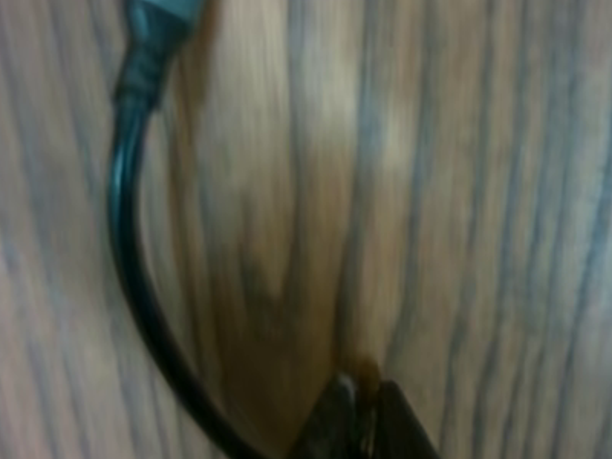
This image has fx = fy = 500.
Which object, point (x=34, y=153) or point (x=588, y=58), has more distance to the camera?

point (x=34, y=153)

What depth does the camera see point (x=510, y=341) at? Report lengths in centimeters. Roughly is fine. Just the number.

9

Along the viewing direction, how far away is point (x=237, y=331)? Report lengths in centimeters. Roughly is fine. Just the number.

10

